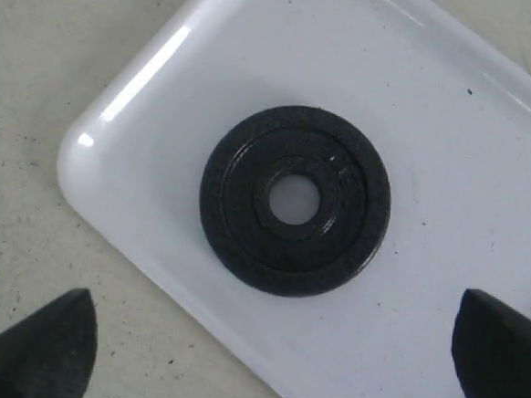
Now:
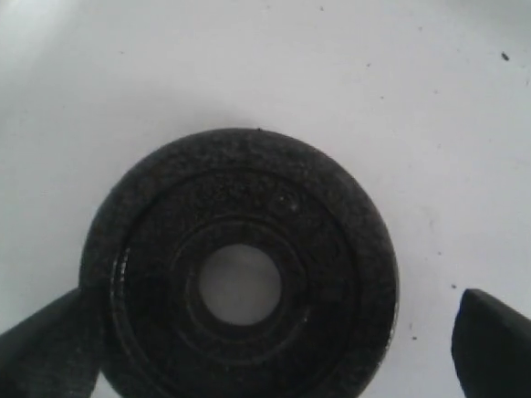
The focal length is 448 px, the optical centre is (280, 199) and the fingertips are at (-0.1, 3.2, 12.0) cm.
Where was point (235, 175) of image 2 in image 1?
[303, 131]
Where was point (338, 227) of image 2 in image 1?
[360, 167]
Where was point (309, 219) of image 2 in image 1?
[343, 162]
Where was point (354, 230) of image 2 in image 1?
[368, 170]
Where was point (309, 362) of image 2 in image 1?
[331, 245]
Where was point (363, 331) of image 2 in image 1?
[367, 229]
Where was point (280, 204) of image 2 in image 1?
[327, 152]
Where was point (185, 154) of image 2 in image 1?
[276, 113]
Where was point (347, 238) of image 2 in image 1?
[364, 175]
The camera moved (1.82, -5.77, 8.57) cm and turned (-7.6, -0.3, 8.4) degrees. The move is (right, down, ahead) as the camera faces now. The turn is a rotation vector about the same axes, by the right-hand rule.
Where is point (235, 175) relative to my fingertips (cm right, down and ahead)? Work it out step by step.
Match in image 1: (303, 131)
Lens distortion: small
Corrected for the turn = (303, 131) rotated by (7.6, 0.3, -8.4) degrees = (291, 66)
Parallax in y = 66 - 175 = -109 px
Pixels from centre = 66 - 199 = -133 px
Depth = (focal length × move down - pixels from centre × move ahead) / parallax = (448 × (-5.77) - (-133) × 8.57) / (-109) = (-2584.96 - (-1139.81)) / (-109) = -1445.15 / (-109) = 13.3 cm
Right of the camera = (x - centre x) × depth / focal length = (235 - 280) × 13.3 / 448 = -1.3 cm
Down from the camera = (y - centre y) × depth / focal length = (175 - 199) × 13.3 / 448 = -0.7 cm
Offset = (right, down, depth) - fingertips = (-1.3, -0.7, 13.3) - (-0.1, 3.2, 12.0) = (-1.2, -3.9, 1.3) cm
Between the fingers? no
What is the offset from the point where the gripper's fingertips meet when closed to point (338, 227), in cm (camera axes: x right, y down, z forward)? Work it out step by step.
Match in image 1: (360, 167)
Lens distortion: small
Corrected for the turn = (360, 167) rotated by (7.6, 0.3, -8.4) degrees = (354, 95)
Parallax in y = 95 - 227 = -132 px
Pixels from centre = 95 - 199 = -104 px
Depth = (focal length × move down - pixels from centre × move ahead) / parallax = (448 × (-5.77) - (-104) × 8.57) / (-132) = (-2584.96 - (-891.28)) / (-132) = -1693.68 / (-132) = 12.8 cm
Right of the camera = (x - centre x) × depth / focal length = (338 - 280) × 12.8 / 448 = 1.7 cm
Down from the camera = (y - centre y) × depth / focal length = (227 - 199) × 12.8 / 448 = 0.8 cm
Offset = (right, down, depth) - fingertips = (1.7, 0.8, 12.8) - (-0.1, 3.2, 12.0) = (1.8, -2.4, 0.8) cm
Between the fingers? no
